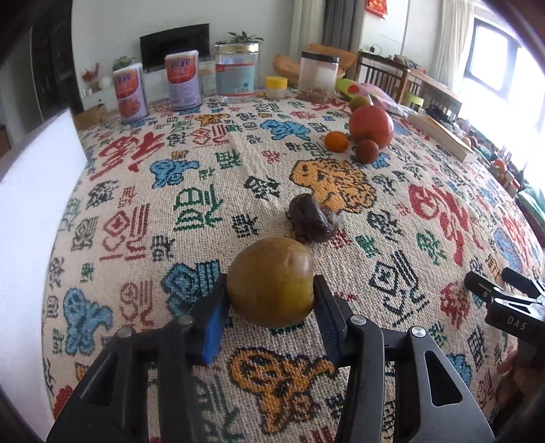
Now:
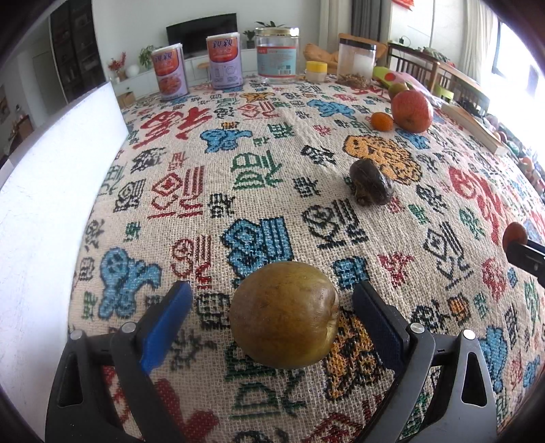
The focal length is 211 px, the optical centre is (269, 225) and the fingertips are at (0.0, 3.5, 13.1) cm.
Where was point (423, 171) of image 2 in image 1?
[378, 194]
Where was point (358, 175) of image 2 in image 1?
[295, 214]
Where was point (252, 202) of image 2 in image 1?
[190, 245]
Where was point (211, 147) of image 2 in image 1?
[158, 182]
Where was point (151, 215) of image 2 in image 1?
[102, 257]
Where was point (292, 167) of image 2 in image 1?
[233, 203]
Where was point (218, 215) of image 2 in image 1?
[159, 259]
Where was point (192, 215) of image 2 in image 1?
[137, 259]
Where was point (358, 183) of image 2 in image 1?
[295, 222]
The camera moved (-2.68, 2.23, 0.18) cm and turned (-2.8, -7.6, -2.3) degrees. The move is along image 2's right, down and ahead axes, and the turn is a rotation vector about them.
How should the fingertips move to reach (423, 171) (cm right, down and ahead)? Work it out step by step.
Match in image 1: (378, 194)
Lens distortion: too large to triangulate
Depth by eye ~ 18.2 cm
Right of the camera ~ 17.1 cm
Down from the camera ~ -6.0 cm
From the fingertips = (right, down, depth) - fingertips = (17.1, -6.0, 18.2) - (0.0, 3.5, 13.1) = (17.1, -9.5, 5.1) cm
Between the fingers? no
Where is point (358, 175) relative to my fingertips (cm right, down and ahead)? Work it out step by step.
Match in image 1: (295, 214)
Lens distortion: too large to triangulate
Depth by eye ~ 13.9 cm
Right of the camera ~ 6.4 cm
Down from the camera ~ -3.6 cm
From the fingertips = (right, down, depth) - fingertips = (6.4, -3.6, 13.9) - (0.0, 3.5, 13.1) = (6.4, -7.1, 0.8) cm
Between the fingers? no
